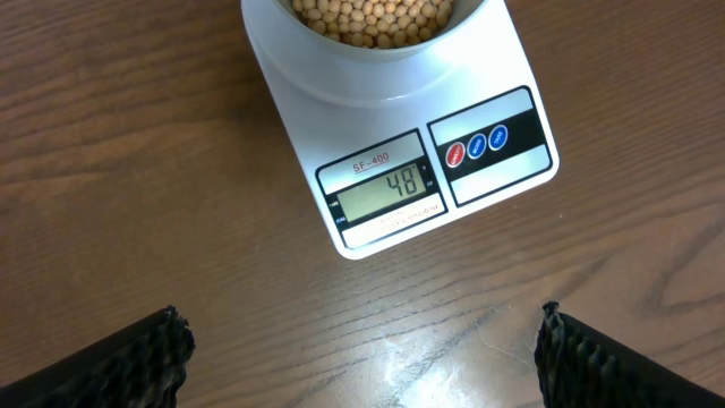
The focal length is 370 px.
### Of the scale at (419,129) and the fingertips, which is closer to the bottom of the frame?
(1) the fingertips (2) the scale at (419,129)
1

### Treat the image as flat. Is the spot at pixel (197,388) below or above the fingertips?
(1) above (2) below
2

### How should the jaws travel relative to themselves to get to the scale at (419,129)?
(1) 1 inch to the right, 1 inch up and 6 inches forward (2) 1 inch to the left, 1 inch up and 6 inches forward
1

